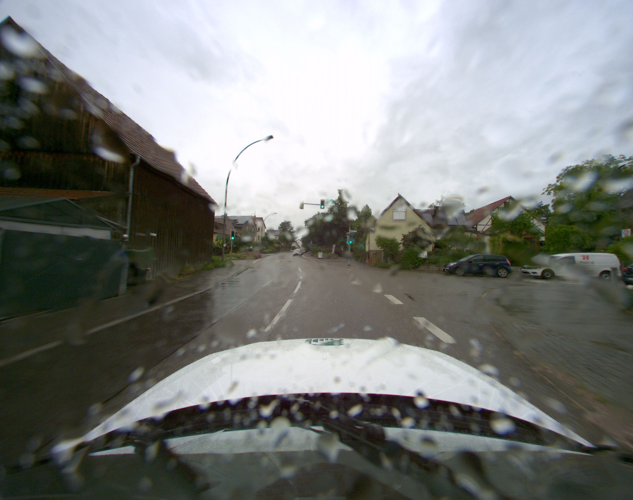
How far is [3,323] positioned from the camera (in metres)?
4.52

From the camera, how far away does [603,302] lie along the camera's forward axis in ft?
22.6

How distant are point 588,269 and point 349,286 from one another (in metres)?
16.8

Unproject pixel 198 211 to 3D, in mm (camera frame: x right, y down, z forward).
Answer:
(-8013, -2393, 15529)

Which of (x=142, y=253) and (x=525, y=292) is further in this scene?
(x=142, y=253)

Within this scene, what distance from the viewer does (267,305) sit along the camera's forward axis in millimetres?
6628

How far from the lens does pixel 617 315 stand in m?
5.37

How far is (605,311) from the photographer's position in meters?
5.75

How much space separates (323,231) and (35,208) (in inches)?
1621

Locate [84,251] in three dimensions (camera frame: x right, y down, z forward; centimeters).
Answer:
(-597, 7, 598)

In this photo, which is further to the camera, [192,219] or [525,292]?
[192,219]

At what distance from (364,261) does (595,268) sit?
2010 cm

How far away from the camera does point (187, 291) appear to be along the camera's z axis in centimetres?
849

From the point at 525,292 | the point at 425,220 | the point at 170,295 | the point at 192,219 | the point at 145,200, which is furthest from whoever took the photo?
the point at 425,220

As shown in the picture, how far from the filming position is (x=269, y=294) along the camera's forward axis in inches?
326

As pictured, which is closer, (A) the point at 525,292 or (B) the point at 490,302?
(B) the point at 490,302

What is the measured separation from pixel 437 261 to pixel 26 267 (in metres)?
22.9

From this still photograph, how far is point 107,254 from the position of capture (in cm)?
668

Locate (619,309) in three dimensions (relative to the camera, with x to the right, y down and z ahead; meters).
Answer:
(7.51, 1.52, 5.96)

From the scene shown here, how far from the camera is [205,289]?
29.7ft

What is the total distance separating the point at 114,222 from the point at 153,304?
439 cm

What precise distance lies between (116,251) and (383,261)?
77.0 ft

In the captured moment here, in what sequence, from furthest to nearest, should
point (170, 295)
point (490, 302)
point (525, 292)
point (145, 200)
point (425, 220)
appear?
point (425, 220)
point (145, 200)
point (525, 292)
point (170, 295)
point (490, 302)
